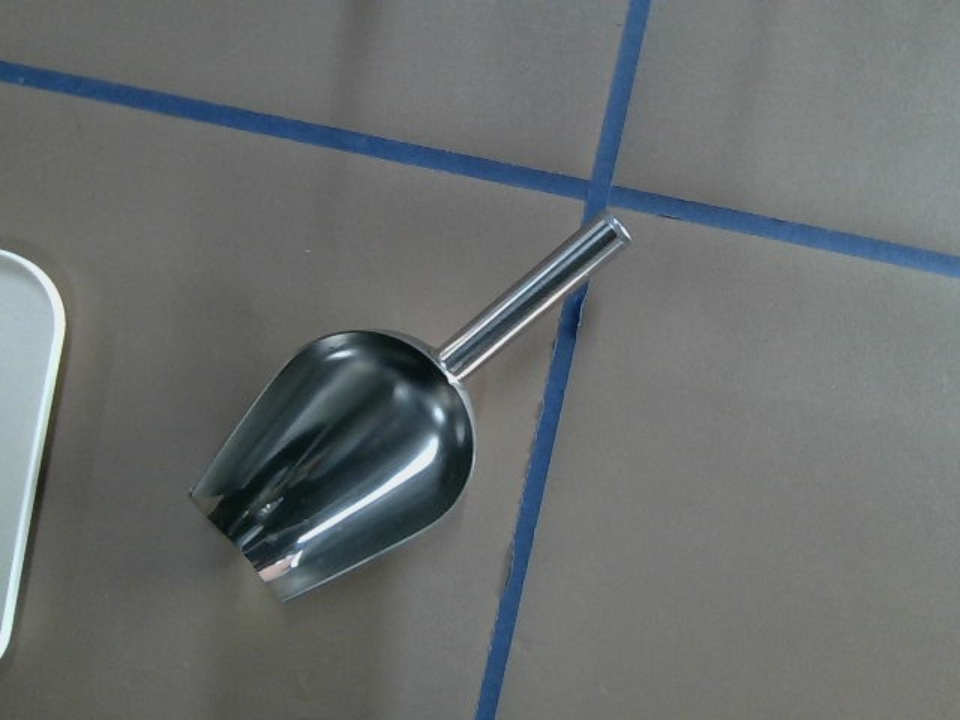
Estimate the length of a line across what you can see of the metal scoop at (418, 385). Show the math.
Real span: about 21.3 cm
Endpoints: (246, 558), (560, 244)
Apparent span = sqrt((560 - 246)^2 + (558 - 244)^2) = 444 px
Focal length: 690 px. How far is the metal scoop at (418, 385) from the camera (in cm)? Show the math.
Depth = focal length * real span / apparent span = 690 * 21.3 / 444 = 33.1 cm
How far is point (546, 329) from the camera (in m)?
0.34
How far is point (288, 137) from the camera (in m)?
0.34
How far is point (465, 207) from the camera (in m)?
0.34
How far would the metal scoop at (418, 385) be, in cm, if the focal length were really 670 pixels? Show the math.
Depth = focal length * real span / apparent span = 670 * 21.3 / 444 = 32.1 cm
